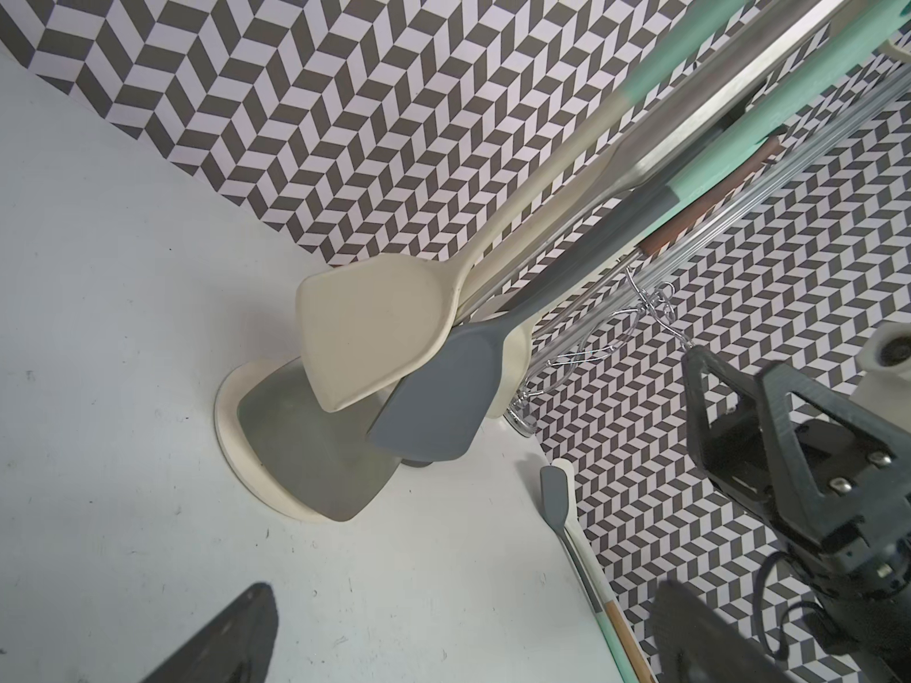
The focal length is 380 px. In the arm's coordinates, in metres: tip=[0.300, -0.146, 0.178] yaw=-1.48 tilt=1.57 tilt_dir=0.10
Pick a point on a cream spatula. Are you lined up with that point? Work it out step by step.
Cream spatula: at (368, 335)
Spot straight below the gripper: below the image
Error right in the image ≈ -0.035 m
Error up in the image ≈ 0.137 m
Image right, in the arm's axes = (cos(yaw), sin(yaw)) = (cos(-1.48), sin(-1.48)) = (0.091, -0.996)
Image up, in the arm's axes = (-sin(yaw), cos(yaw)) = (0.996, 0.091)
Move = error right · image right + error up · image up = -0.035 · (0.091, -0.996) + 0.137 · (0.996, 0.091) = (0.133, 0.047) m
New position = tip + move = (0.300, -0.146) + (0.133, 0.047) = (0.433, -0.099) m
Length of the move = √(0.133² + 0.047²) = 0.141 m
Lined up (within 0.02 m)? 0.141 ≥ 0.02, so no
